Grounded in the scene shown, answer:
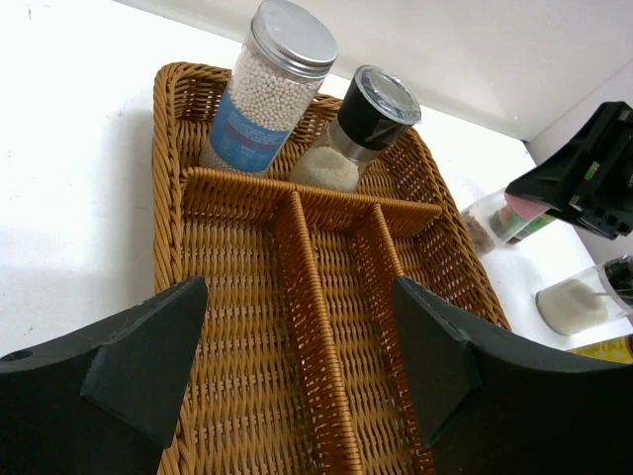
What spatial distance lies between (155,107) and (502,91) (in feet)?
2.096

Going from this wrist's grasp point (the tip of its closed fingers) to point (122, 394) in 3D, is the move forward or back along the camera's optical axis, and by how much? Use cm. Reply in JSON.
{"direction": "back", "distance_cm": 6.2}

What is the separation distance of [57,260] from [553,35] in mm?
732

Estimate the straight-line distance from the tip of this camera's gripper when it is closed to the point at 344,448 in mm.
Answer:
135

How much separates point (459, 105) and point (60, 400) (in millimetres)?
763

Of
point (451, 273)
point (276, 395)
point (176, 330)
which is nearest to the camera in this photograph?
point (176, 330)

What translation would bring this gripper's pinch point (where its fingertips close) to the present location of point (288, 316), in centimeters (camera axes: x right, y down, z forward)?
(-1.2, 4.1, 15.6)

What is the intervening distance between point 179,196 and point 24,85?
188 millimetres

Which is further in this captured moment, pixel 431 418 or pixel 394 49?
pixel 394 49

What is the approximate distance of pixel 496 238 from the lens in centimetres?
45.0

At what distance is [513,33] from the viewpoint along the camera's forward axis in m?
0.585

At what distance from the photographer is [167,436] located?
11.3 centimetres

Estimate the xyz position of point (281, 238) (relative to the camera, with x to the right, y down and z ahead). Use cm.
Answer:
(-2.3, -0.3, 32.2)

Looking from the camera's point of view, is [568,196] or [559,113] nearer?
[568,196]

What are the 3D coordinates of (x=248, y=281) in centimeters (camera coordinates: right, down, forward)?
(-4.8, 3.1, 30.8)

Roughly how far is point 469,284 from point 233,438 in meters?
0.249

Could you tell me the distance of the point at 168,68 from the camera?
0.314m

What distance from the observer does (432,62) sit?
608 millimetres

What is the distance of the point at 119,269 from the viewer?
275 mm

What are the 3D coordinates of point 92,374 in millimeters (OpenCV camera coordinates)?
(-43, 26, 76)

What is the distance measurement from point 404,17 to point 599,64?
404 millimetres

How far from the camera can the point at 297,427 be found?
26.7cm

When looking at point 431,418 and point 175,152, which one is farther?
point 175,152

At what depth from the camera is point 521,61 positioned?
0.637m

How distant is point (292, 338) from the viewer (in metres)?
0.298

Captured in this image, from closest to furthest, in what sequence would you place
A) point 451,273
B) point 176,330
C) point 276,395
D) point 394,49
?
point 176,330 → point 276,395 → point 451,273 → point 394,49

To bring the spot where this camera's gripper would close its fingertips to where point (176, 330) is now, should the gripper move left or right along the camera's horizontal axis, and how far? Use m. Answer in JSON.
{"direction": "left", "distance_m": 0.037}
